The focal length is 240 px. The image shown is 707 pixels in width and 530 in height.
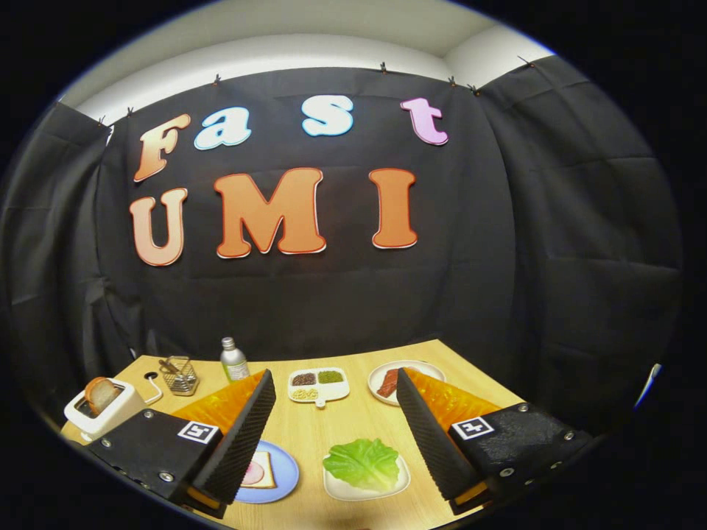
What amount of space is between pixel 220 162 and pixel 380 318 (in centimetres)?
85.6

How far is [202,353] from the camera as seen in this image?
2.489 feet

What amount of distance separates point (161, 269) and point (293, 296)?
54.0 centimetres

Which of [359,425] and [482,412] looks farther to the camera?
[359,425]

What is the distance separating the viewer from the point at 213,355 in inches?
30.07

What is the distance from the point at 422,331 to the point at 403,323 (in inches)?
3.66

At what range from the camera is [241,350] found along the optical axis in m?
0.77

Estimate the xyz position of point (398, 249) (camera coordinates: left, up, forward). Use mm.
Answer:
(-153, 62, 801)

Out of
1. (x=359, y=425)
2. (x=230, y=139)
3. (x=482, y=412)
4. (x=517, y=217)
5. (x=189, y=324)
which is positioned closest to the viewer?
(x=482, y=412)

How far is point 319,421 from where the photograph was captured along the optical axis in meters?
0.42

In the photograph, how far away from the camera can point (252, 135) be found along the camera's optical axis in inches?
27.20

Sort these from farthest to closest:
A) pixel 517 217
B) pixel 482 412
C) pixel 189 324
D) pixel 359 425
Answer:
pixel 517 217, pixel 189 324, pixel 359 425, pixel 482 412

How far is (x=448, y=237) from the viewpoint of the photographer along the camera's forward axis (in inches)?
32.29

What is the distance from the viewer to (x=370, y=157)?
0.75m

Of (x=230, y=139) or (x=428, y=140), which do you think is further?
(x=428, y=140)

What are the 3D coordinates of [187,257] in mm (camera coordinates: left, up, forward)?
(585, 39, 711)

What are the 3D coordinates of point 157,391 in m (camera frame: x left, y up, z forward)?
(0.537, -0.401, 0.404)

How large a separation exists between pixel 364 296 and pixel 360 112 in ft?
2.55

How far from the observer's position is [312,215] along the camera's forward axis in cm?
74.4

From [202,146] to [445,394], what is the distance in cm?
101.7

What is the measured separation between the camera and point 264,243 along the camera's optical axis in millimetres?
736

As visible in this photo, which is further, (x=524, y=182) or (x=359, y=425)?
(x=524, y=182)

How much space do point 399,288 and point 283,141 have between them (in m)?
0.71
